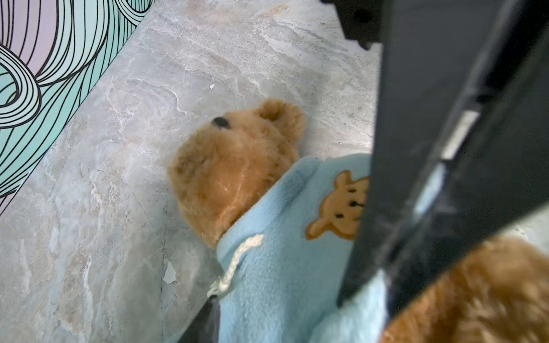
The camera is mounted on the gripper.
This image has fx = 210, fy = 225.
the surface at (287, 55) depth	32.1 cm
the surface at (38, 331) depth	20.9 cm
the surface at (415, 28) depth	3.9 cm
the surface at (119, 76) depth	38.6 cm
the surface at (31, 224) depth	27.5 cm
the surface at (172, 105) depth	32.3 cm
